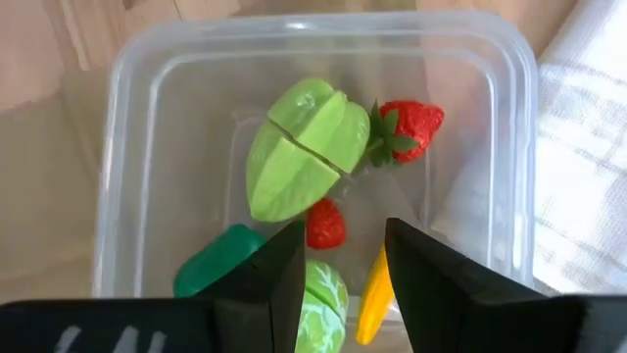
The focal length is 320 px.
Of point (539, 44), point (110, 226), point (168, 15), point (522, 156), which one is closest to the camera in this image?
point (110, 226)

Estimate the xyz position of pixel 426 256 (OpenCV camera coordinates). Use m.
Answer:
(0.025, 0.019, 0.076)

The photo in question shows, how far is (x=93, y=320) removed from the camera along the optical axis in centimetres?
3.5

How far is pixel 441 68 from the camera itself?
0.178m

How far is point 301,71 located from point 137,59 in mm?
73

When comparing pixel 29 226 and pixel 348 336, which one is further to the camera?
pixel 29 226

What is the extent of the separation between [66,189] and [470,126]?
10.37 inches

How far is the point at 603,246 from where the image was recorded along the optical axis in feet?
0.493

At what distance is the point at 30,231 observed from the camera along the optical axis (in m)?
0.216

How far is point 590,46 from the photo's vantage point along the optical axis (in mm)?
154

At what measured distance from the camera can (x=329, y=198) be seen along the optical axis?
0.602 ft

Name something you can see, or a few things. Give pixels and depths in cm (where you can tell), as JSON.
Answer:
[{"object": "split green fruit", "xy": [305, 147], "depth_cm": 14.8}, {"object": "clear tupperware", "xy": [128, 147]}, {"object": "strawberry", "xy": [411, 124], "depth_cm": 15.1}]

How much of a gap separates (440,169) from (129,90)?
0.160 m

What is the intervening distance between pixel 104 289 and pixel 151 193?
0.148ft

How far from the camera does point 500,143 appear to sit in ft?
0.540

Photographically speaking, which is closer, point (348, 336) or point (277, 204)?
point (277, 204)

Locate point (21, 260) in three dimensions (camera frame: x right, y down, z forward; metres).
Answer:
(-0.205, 0.057, 0.215)

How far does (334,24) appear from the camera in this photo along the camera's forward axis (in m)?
0.126
